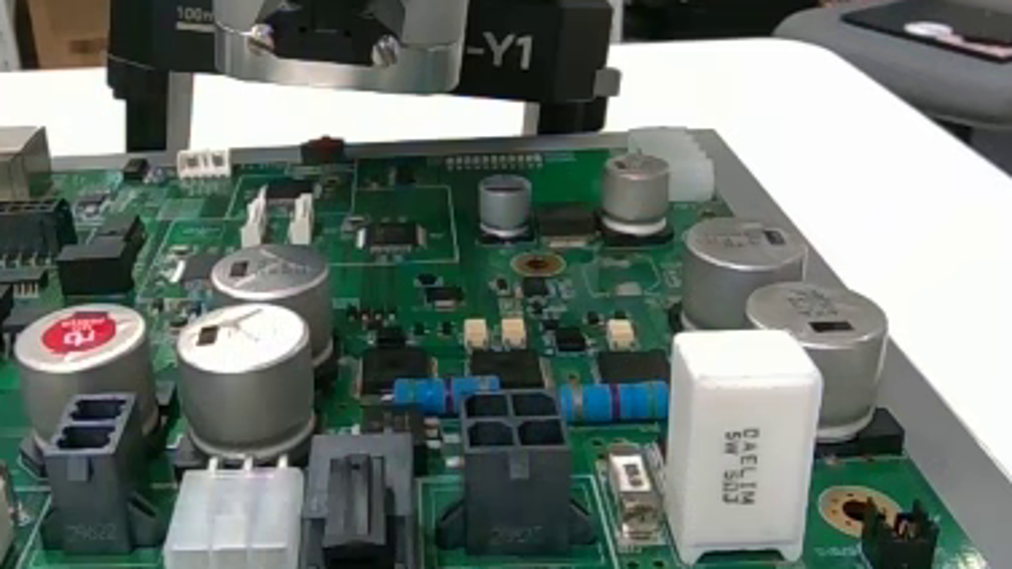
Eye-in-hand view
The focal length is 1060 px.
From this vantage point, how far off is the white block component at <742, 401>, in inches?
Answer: 4.5 inches
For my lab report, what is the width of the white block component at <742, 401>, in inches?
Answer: 0.6 inches
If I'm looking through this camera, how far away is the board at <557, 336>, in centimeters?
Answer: 17.4 centimeters
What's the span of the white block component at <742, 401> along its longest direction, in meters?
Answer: 0.025 meters
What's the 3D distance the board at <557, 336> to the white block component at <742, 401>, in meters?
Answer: 0.061 meters
